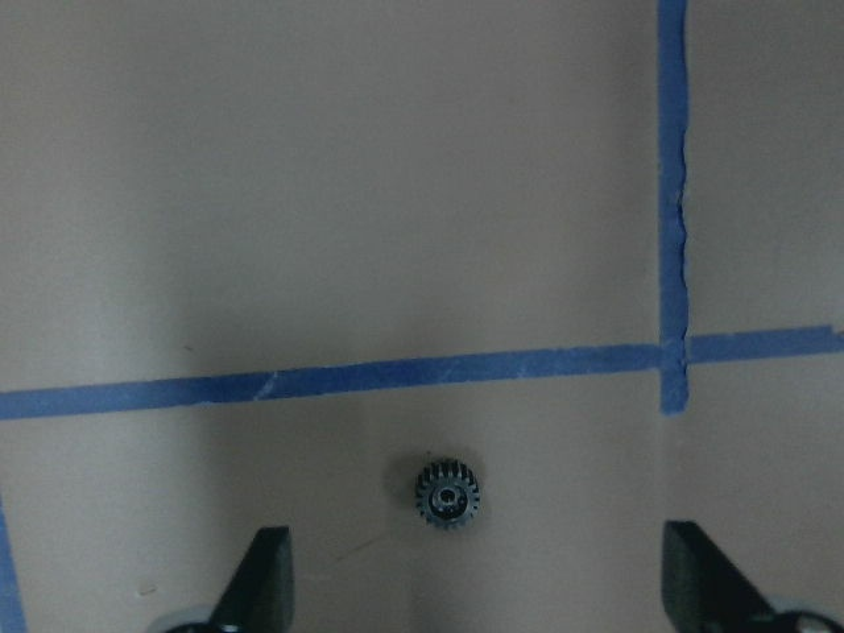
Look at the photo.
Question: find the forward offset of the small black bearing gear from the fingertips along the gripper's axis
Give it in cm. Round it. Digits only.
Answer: 3

